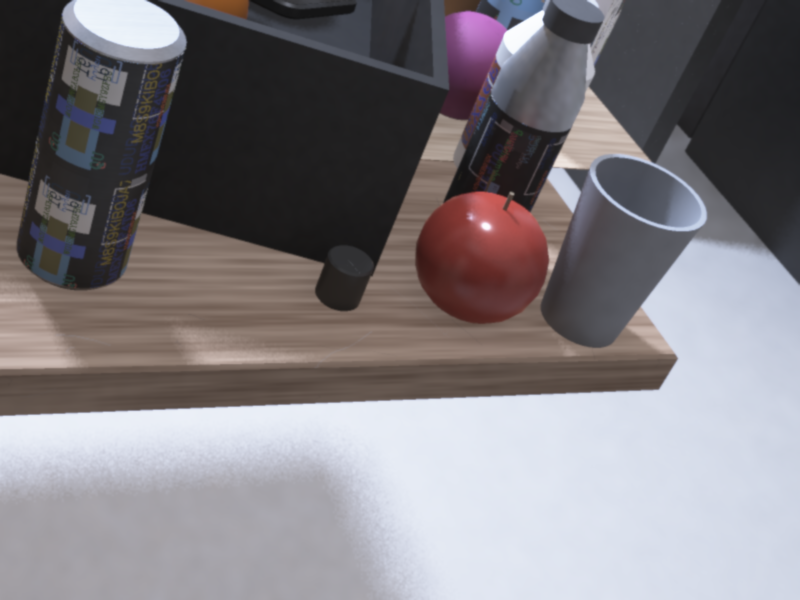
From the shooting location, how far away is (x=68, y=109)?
22.03 inches

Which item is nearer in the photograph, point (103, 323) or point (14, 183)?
point (103, 323)

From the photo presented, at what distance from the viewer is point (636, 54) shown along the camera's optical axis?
2382 mm

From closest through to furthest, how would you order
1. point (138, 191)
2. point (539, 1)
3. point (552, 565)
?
1. point (138, 191)
2. point (539, 1)
3. point (552, 565)

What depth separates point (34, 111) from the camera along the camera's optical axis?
646mm

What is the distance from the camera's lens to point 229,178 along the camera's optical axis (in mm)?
670

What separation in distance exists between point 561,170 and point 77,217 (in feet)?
6.721

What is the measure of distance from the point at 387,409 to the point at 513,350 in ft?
3.811

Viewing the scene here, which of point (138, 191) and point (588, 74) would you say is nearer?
point (138, 191)

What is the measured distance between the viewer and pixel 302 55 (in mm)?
627

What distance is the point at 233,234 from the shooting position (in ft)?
2.267

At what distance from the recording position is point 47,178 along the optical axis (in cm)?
58.3

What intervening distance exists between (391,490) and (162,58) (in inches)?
48.60

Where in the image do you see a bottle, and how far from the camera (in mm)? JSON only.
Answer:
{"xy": [531, 107], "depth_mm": 696}

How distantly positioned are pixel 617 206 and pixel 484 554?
3.599ft

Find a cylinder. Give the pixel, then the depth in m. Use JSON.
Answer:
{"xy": [344, 278], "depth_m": 0.662}

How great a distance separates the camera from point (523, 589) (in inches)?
65.81

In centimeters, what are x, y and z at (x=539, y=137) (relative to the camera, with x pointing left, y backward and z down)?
(-7.5, -70.6, -8.8)

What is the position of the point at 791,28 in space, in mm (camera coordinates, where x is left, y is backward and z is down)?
(-764, -2551, -530)
